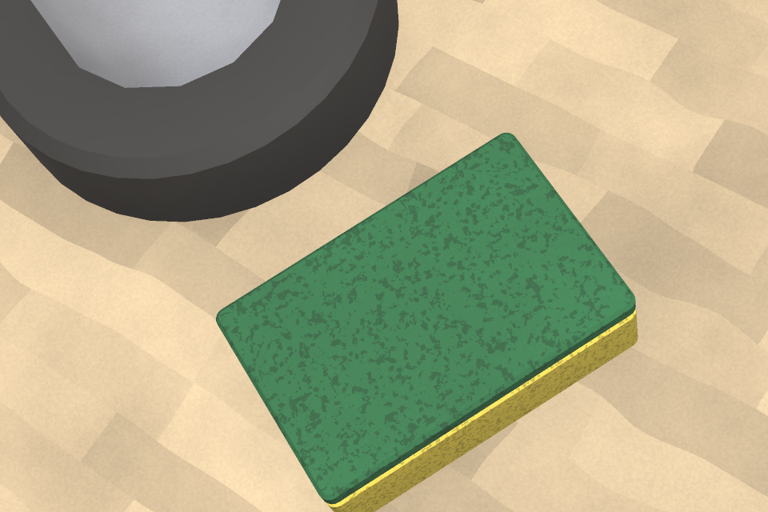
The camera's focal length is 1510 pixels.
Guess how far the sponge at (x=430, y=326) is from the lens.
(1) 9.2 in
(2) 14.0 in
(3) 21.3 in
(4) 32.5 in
(2) 14.0 in
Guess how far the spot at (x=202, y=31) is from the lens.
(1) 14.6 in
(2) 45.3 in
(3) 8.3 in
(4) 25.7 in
(1) 14.6 in
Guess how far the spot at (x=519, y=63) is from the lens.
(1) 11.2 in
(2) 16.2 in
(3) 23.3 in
(2) 16.2 in
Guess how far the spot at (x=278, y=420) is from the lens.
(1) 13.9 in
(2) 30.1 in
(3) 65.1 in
(1) 13.9 in
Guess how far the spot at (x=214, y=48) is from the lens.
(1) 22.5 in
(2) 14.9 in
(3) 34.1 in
(2) 14.9 in
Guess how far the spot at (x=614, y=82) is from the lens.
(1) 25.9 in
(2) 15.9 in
(2) 15.9 in
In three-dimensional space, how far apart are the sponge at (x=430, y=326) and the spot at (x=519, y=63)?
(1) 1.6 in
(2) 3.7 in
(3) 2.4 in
(2) 3.7 in
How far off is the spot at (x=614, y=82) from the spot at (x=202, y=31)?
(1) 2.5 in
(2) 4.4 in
(2) 4.4 in
